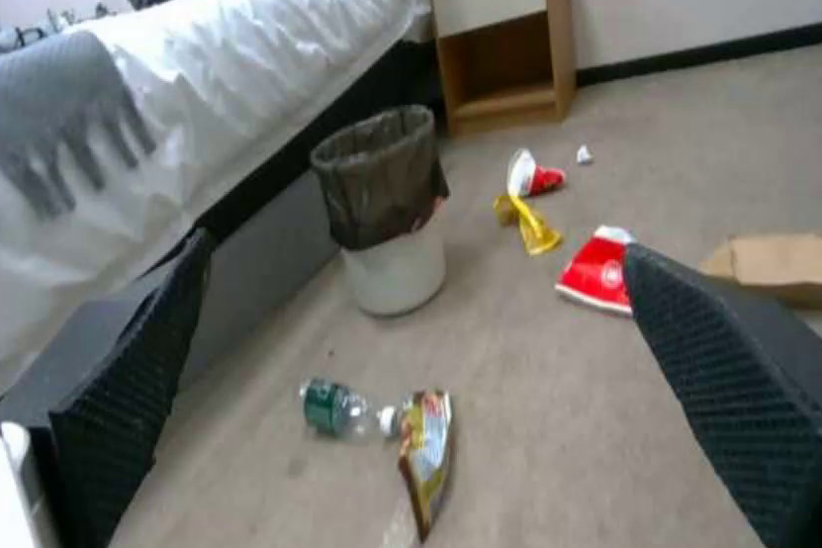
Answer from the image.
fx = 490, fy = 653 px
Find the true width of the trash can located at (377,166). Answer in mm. 228
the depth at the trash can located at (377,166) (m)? 0.845
